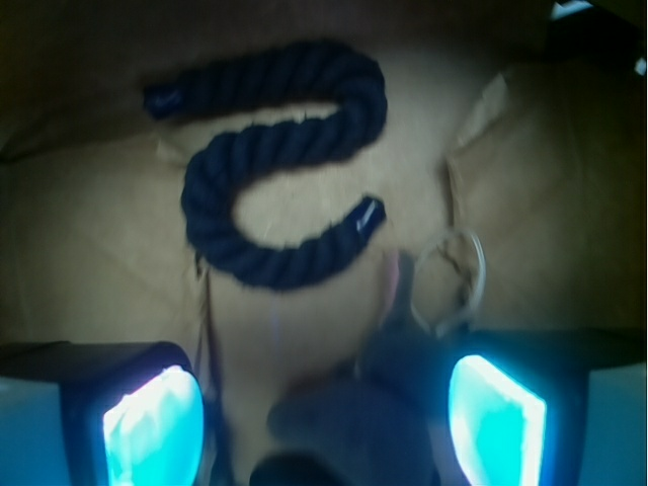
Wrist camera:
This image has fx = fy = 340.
Please identify which of the gray animal at pixel [349, 409] and the surface at [403, 140] is nearest the camera.
gray animal at pixel [349, 409]
Where along the depth axis is the surface at [384, 397], counting from the camera (inches)? Number only.
4.0
Say how far the surface at [482, 118] is from the gray animal at pixel [349, 409]. [inches] Number only.
4.1
What is the distance between the camera and the surface at [429, 104] (inches)? Number only.
5.1
Tell me how far into the scene the surface at [306, 155] sits, measured from the camera. [inches] Number only.
4.8
